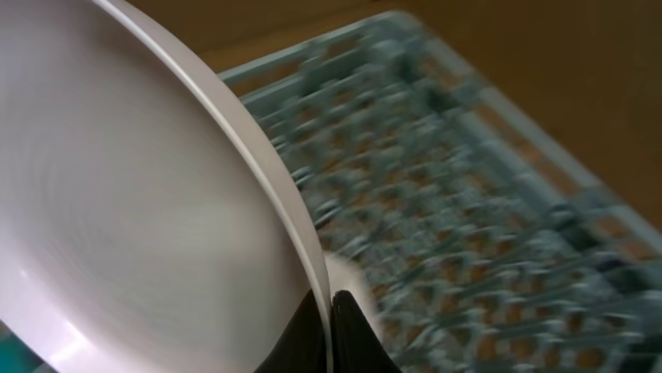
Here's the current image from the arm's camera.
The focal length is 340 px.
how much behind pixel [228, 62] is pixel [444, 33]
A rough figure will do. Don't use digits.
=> Eleven centimetres
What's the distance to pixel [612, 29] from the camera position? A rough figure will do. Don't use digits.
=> Forty-two centimetres
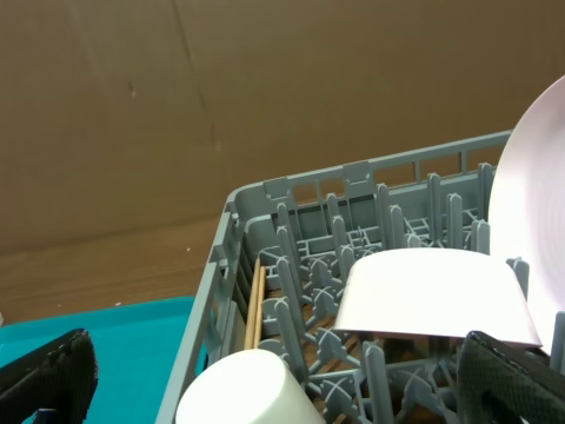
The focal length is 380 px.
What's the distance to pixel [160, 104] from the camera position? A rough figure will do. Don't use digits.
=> Fifty-seven centimetres
